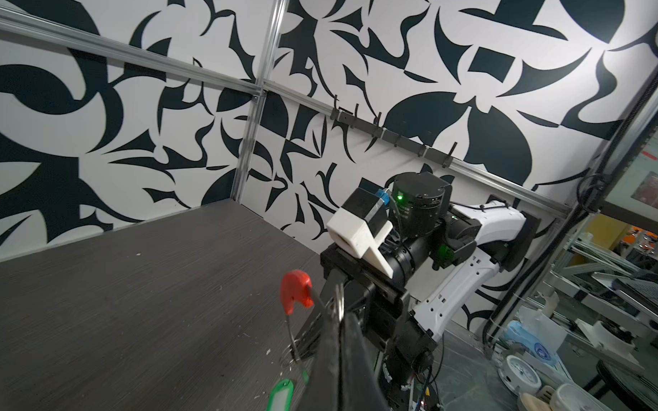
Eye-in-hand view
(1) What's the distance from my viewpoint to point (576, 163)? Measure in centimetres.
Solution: 58.2 centimetres
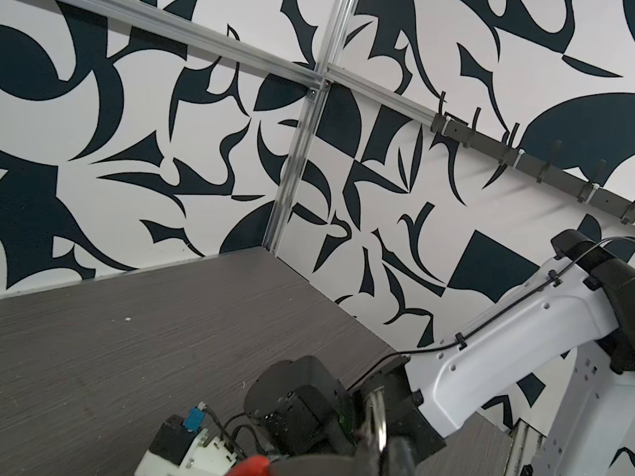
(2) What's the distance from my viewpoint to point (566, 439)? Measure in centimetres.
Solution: 36.2 centimetres
